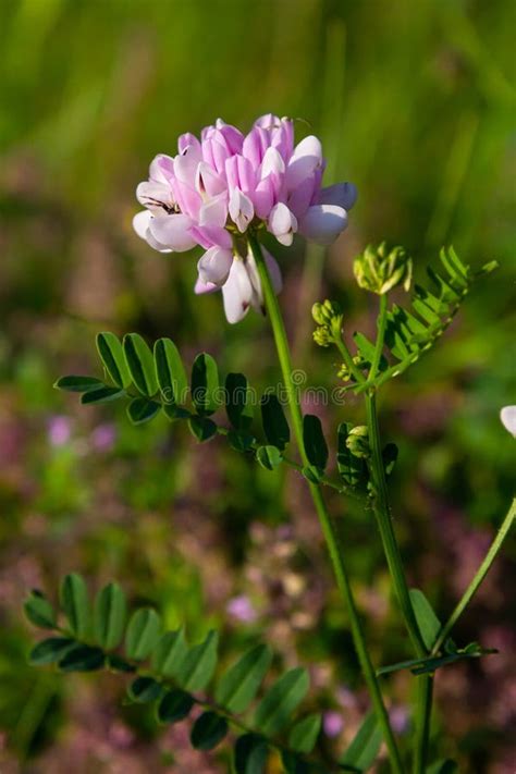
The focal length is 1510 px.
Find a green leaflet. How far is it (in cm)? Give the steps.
Pixel: (244, 679)
Edge pixels: (224, 707), (267, 646)
Apparent span = sqrt((267 - 224)**2 + (707 - 646)**2) = 75 px
Actual span ~ 1.3 cm
Distance = focal length * actual span / apparent span = 1510 * 1.3 / 75 = 26.2 cm
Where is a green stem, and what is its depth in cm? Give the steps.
Pixel: (379, 338)
Edge pixels: (371, 381), (385, 293)
Apparent span = sqrt((385 - 371)**2 + (381 - 293)**2) = 89 px
Actual span ~ 1.3 cm
Distance = focal length * actual span / apparent span = 1510 * 1.3 / 89 = 22.1 cm
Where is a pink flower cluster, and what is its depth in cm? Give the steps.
Pixel: (240, 204)
Edge pixels: (135, 230), (351, 184)
Apparent span = sqrt((351 - 135)**2 + (230 - 184)**2) = 221 px
Actual span ~ 3.3 cm
Distance = focal length * actual span / apparent span = 1510 * 3.3 / 221 = 22.5 cm
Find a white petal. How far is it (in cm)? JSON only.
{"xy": [237, 292], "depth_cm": 23.7}
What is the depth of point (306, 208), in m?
0.232
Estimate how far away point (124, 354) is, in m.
0.243
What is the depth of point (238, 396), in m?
0.241
